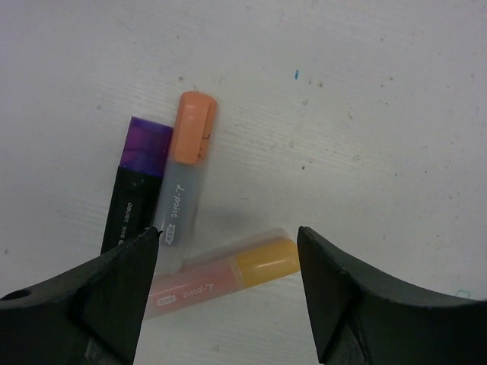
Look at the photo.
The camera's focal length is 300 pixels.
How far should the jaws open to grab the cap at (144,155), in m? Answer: 0.026 meters
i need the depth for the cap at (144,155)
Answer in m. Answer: 0.183 meters
